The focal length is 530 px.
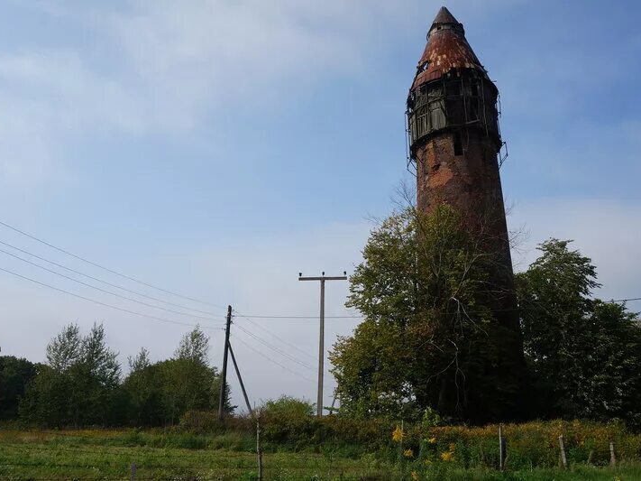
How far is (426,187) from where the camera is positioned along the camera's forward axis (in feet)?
102

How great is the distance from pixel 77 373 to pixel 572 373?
123ft

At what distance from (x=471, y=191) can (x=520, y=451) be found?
54.0ft

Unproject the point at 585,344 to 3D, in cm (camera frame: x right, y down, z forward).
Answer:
(1241, 485, 2450)

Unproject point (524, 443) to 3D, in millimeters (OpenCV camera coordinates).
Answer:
(6333, 6302, 16278)

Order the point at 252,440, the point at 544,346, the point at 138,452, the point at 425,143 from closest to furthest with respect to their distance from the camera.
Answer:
the point at 138,452 → the point at 252,440 → the point at 544,346 → the point at 425,143

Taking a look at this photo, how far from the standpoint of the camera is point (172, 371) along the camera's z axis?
48171mm

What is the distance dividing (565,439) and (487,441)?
96.7 inches

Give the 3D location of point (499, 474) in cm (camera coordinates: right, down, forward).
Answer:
(393, 511, 1148)

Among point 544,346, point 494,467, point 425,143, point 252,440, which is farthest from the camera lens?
point 425,143

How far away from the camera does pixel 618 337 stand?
23877 millimetres

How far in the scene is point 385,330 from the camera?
75.3 feet

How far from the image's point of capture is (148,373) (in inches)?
2151

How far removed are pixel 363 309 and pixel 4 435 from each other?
16.8 m

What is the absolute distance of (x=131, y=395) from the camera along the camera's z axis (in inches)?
1904

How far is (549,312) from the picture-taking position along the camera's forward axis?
26.7 metres

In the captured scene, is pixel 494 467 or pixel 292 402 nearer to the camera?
pixel 494 467

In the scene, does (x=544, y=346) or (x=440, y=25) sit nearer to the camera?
(x=544, y=346)

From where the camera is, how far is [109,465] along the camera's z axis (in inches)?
523

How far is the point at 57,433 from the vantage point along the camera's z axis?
25.9m

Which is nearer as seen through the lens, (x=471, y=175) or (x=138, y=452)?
(x=138, y=452)

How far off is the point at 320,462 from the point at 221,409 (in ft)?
43.8

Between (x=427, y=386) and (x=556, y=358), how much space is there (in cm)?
654
